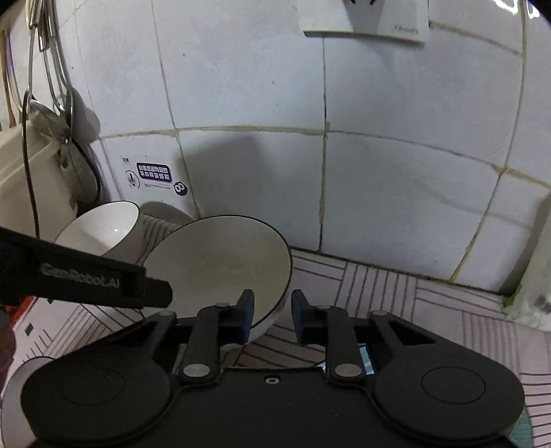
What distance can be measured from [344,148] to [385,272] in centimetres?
12.3

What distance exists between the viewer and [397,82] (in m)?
0.135

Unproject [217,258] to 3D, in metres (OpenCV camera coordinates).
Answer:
(-0.043, 0.019, 0.199)

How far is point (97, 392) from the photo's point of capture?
0.131 feet

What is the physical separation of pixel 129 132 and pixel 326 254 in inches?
10.65

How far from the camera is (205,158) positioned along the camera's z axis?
243 mm

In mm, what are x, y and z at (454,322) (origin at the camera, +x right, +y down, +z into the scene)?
(164, 78, 178)

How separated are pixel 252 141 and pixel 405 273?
196 mm

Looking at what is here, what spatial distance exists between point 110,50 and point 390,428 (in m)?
0.350

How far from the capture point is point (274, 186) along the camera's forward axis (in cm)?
23.5

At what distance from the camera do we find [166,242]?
0.188 meters

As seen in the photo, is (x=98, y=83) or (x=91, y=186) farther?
(x=91, y=186)

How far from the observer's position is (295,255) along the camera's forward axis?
0.831ft

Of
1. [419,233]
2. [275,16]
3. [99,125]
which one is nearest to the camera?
[275,16]

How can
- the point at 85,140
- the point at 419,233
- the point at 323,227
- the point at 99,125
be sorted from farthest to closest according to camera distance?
1. the point at 85,140
2. the point at 99,125
3. the point at 323,227
4. the point at 419,233

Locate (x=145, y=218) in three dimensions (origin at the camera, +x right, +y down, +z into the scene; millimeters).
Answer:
(-170, -22, 314)

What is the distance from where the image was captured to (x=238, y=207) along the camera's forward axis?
0.271 m

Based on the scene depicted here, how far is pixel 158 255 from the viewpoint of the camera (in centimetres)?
18.3

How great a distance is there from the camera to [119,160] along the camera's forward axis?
0.297 metres

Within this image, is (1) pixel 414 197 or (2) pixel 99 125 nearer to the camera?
(1) pixel 414 197

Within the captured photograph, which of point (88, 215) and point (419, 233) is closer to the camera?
point (419, 233)

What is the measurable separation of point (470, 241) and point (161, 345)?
9.70 inches
